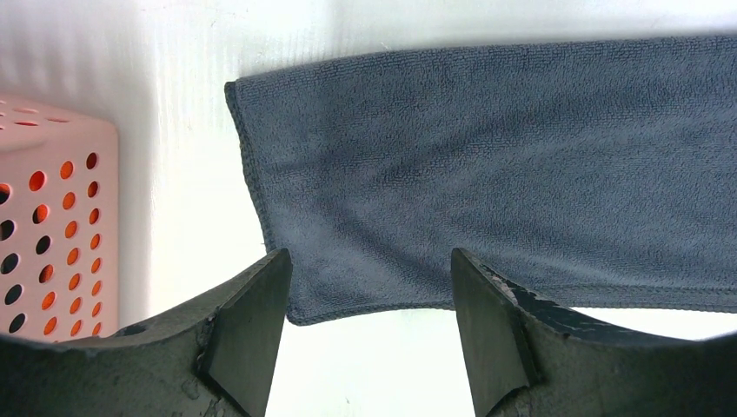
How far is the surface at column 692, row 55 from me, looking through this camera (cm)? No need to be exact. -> That's 17 centimeters.
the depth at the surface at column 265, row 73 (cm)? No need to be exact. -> It's about 18 centimeters away.
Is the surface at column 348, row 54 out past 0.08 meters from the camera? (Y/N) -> Y
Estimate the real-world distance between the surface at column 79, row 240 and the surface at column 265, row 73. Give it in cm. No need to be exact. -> Straight line: 12 centimeters.
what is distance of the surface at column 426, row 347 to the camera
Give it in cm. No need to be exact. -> Roughly 24 centimeters.
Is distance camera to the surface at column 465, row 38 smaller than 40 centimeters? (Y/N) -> Y
